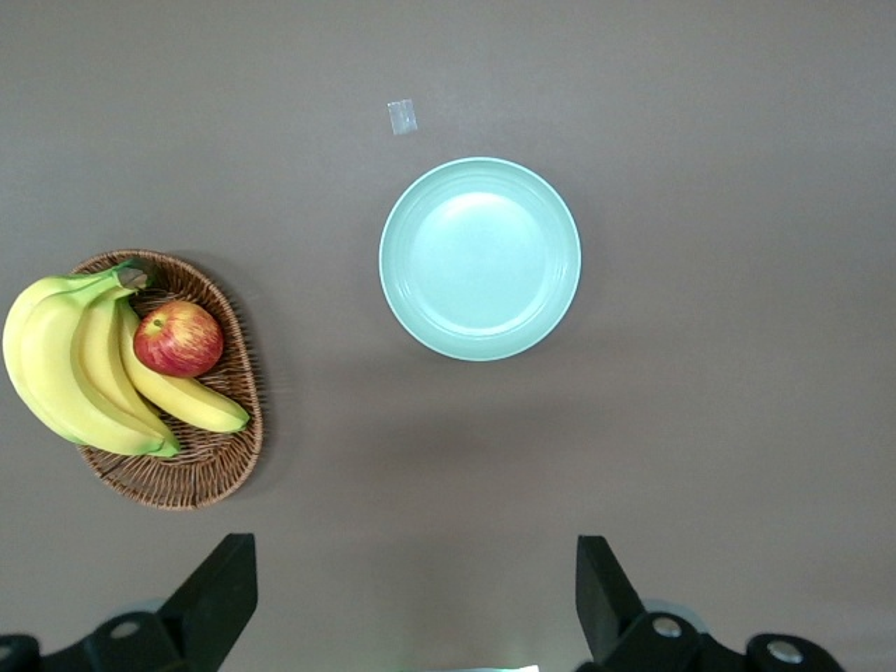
### Is the statement that the red apple outsizes the plate at pixel (480, 252) in real life untrue?
yes

### If told to leave out the wider object, which of the plate at pixel (480, 252) or the red apple would you keep?
the red apple

